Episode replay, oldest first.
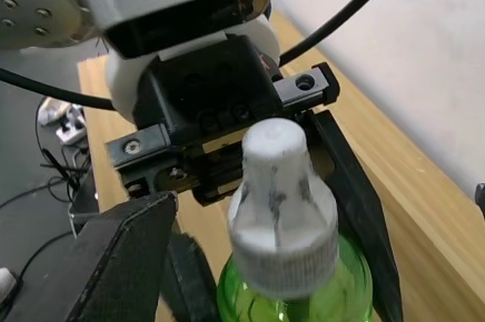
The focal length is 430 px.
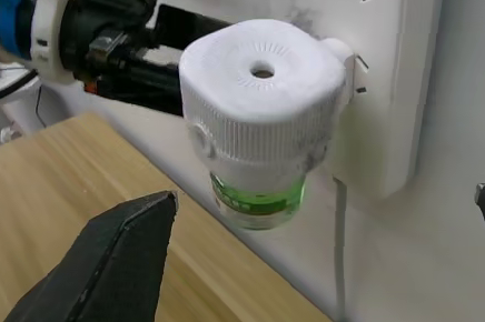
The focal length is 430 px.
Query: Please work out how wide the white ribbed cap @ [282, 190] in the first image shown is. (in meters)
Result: 0.026 meters
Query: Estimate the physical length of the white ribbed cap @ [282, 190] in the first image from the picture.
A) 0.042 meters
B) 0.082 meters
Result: A
